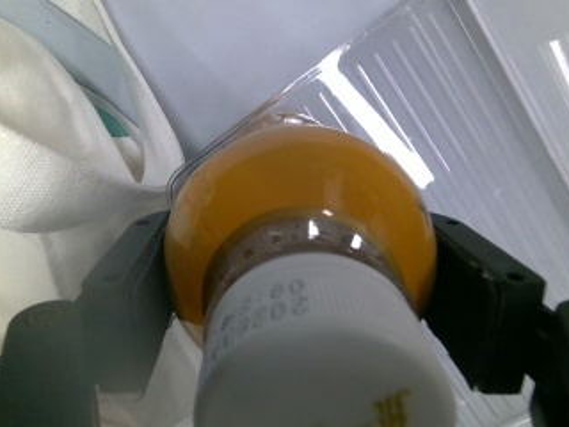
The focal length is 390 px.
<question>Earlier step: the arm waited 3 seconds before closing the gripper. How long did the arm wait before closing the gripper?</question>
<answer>3 seconds</answer>
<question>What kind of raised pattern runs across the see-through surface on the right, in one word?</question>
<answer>ridges</answer>
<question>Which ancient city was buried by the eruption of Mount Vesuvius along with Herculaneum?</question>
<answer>Pompeii</answer>
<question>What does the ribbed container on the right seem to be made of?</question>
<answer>clear plastic</answer>
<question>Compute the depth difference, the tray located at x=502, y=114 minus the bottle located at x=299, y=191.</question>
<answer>13.5 cm.</answer>
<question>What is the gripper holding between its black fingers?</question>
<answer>an amber bottle with a white cap</answer>
